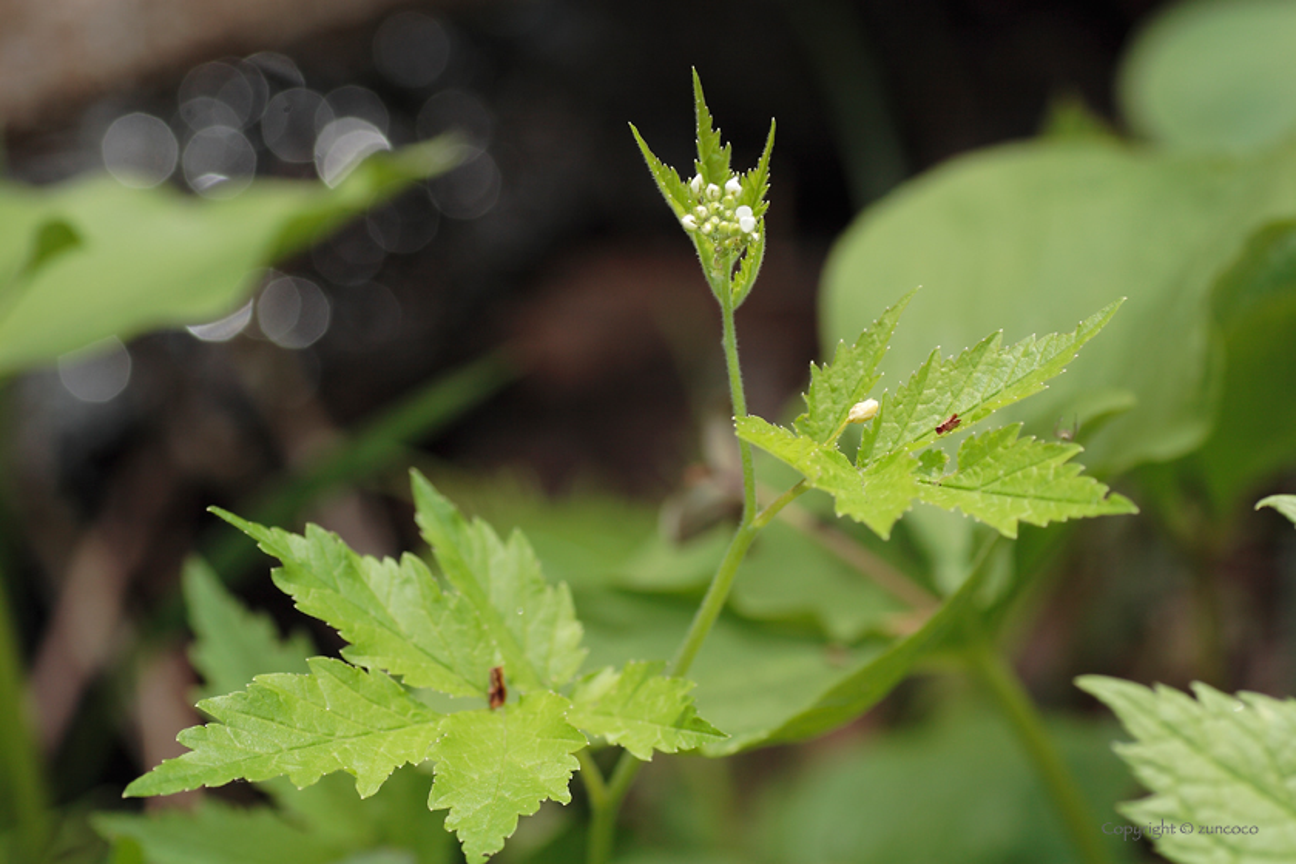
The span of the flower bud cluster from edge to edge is 0.013 metres.
